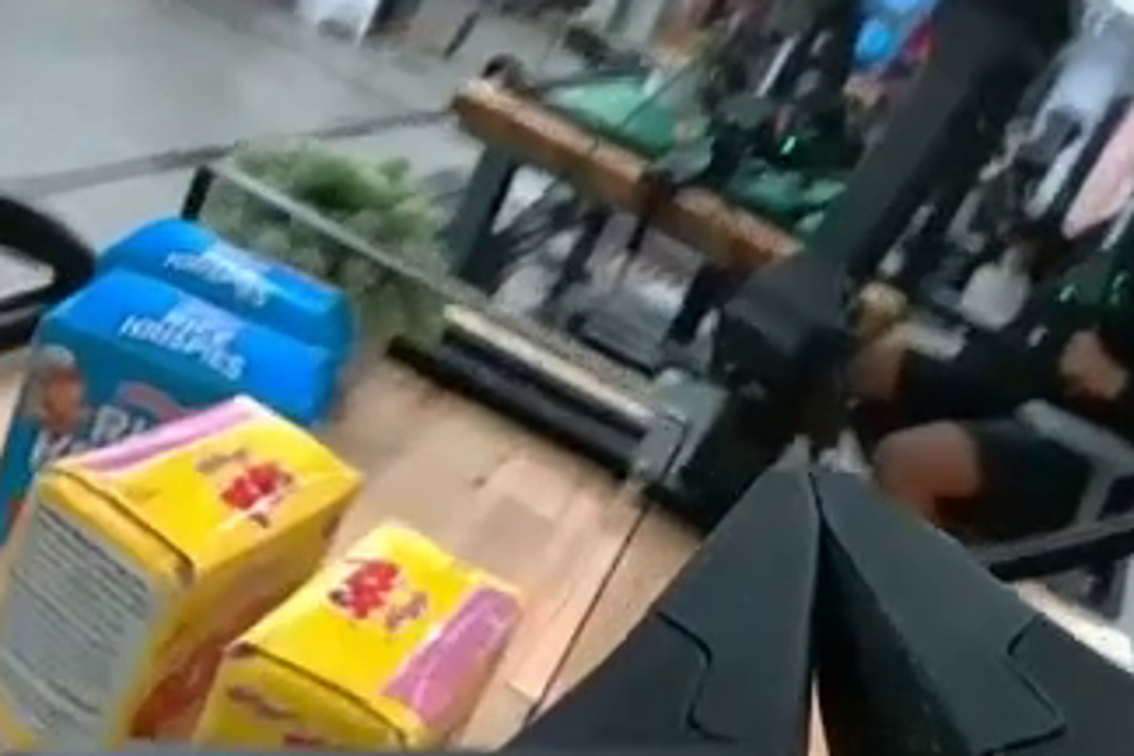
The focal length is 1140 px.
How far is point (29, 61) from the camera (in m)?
3.51
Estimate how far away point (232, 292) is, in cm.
35.9
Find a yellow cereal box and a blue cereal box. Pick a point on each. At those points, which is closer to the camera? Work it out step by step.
Yellow cereal box: at (176, 523), depth ≈ 25.5 cm
Blue cereal box: at (169, 250), depth ≈ 36.0 cm
Depths: 25.5 < 36.0
Closer: yellow cereal box
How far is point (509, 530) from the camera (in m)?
0.64
